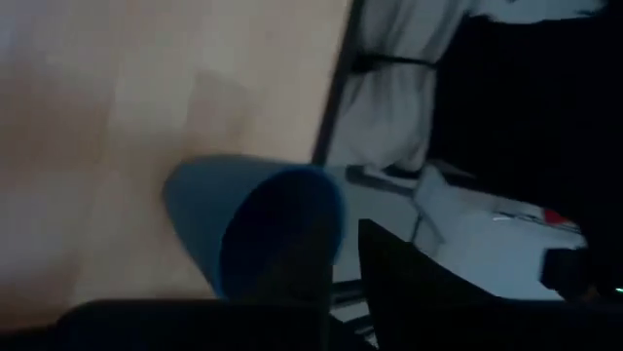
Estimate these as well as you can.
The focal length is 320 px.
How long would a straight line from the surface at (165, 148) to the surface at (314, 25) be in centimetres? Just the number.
17.7

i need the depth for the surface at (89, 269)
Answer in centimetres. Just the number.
19.3

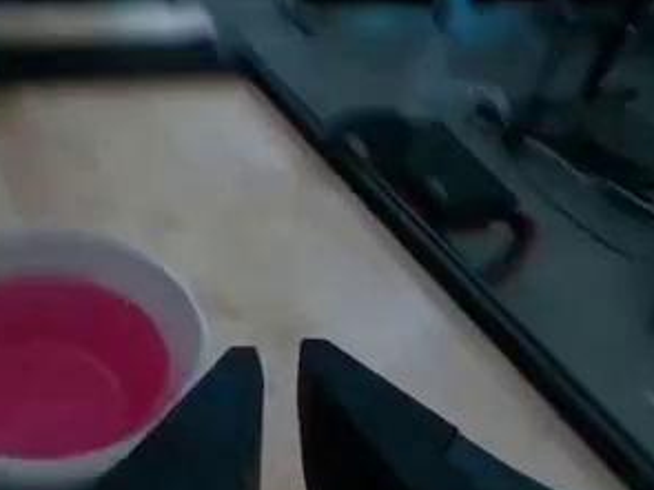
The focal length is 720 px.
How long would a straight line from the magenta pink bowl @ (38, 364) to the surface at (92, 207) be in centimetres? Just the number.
22.7

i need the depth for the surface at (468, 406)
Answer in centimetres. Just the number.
49.6

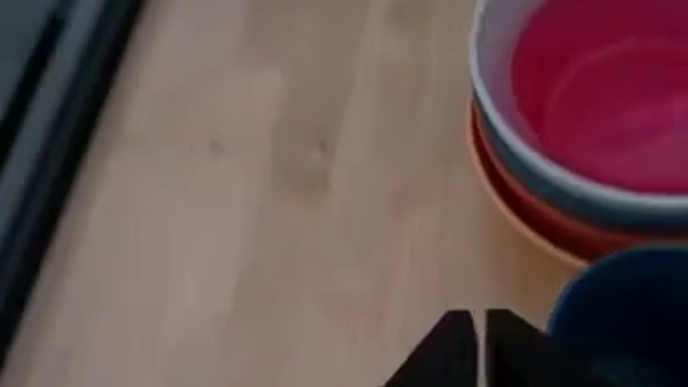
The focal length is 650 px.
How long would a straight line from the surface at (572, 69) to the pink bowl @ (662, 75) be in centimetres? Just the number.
4.6

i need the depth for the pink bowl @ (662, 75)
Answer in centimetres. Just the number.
32.3

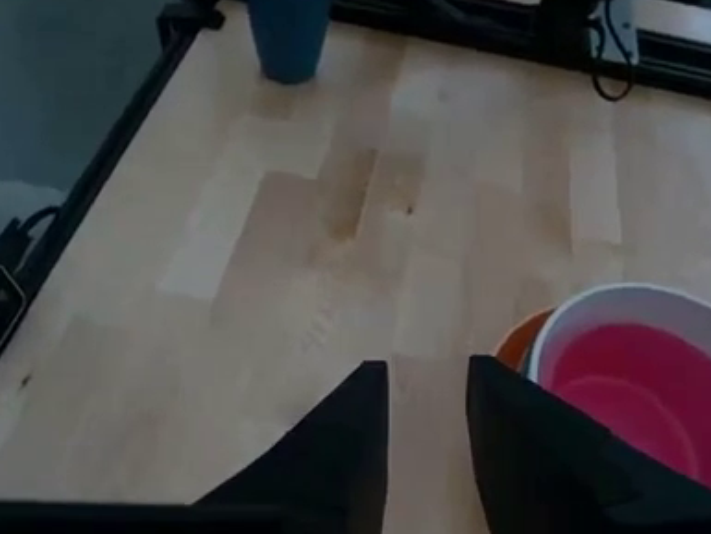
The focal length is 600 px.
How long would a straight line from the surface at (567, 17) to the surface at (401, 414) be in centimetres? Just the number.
45.7

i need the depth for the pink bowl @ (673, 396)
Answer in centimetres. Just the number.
34.7

